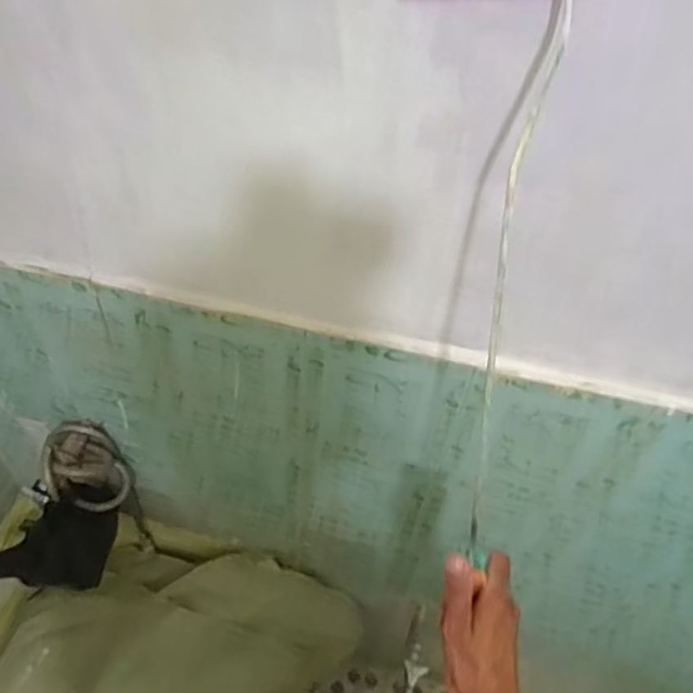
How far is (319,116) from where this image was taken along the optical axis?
1.622 ft

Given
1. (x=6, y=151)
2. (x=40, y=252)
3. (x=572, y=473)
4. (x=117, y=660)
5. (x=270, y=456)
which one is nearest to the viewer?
(x=6, y=151)

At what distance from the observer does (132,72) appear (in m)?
0.496

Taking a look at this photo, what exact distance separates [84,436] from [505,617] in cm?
75.7

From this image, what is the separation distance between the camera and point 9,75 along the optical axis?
0.538m

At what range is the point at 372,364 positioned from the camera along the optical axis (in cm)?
71.2

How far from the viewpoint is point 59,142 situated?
586 mm

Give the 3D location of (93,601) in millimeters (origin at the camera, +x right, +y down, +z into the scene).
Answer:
(-532, 532, 1262)

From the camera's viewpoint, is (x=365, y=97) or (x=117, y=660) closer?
(x=365, y=97)

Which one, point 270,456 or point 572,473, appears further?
point 270,456

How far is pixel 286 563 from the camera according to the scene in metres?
1.233

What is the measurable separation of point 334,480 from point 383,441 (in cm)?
15.3

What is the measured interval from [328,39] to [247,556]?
105.1cm

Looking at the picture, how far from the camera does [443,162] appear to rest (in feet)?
1.652

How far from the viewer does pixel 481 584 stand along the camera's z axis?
0.502 meters

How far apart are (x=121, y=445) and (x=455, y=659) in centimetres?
74.7

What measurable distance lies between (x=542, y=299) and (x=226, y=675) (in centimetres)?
109.4

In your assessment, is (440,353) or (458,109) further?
(440,353)

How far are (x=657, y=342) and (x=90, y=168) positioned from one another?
2.019ft

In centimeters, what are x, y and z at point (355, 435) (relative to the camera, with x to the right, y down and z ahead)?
(1.3, 12.3, 83.2)

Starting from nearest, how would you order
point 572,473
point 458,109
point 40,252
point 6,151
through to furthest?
point 458,109 < point 6,151 < point 40,252 < point 572,473

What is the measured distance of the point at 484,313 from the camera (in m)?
0.624

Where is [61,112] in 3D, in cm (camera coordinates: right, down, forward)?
(-27.5, -22.6, 55.2)
